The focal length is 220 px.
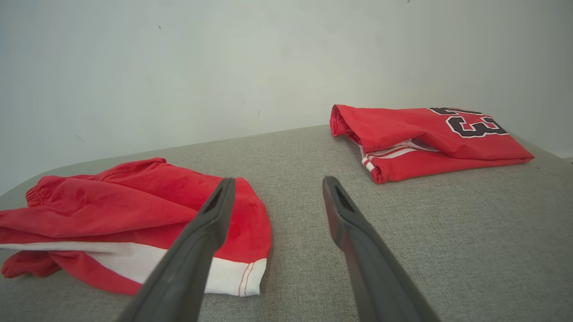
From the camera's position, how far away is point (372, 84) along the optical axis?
1.751ft

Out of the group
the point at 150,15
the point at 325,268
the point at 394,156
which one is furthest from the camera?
the point at 150,15

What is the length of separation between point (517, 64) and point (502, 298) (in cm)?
63.9

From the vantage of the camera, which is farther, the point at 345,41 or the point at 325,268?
the point at 345,41

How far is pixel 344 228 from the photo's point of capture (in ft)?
0.269

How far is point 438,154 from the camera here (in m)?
0.260

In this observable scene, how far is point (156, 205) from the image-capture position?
0.662ft

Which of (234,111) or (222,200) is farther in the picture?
(234,111)

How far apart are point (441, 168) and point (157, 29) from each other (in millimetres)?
624

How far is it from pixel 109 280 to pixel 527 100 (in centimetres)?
89.5

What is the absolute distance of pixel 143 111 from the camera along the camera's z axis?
1.918 ft

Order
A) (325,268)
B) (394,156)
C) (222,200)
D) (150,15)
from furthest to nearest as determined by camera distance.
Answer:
(150,15) → (394,156) → (325,268) → (222,200)

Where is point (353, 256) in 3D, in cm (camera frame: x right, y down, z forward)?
(2.3, 2.7, 7.4)

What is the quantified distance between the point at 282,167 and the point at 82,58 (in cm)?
62.0

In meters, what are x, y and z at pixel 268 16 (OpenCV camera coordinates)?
(-0.040, -0.353, 0.472)

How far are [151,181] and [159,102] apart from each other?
44.6 centimetres

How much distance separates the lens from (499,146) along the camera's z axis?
255mm

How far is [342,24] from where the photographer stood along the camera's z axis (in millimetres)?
473

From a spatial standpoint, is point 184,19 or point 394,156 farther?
point 184,19

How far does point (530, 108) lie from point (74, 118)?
1.239m

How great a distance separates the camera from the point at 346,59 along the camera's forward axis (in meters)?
0.508

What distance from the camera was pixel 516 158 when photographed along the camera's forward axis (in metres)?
0.245

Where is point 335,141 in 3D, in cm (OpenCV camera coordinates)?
(7.8, -5.8, 34.9)
